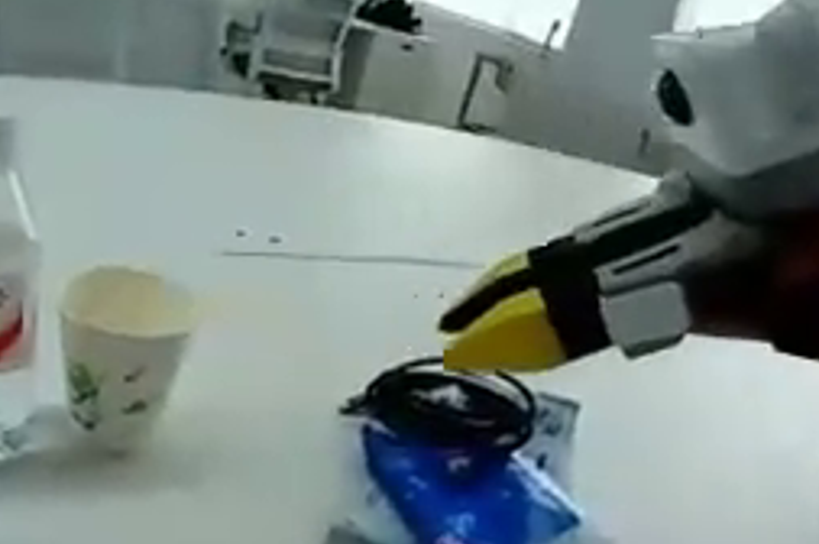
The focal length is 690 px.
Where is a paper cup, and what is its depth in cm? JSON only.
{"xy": [134, 335], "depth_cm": 30.2}
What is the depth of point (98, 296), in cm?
33.2
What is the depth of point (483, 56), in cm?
313.1
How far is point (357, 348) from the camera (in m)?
0.505
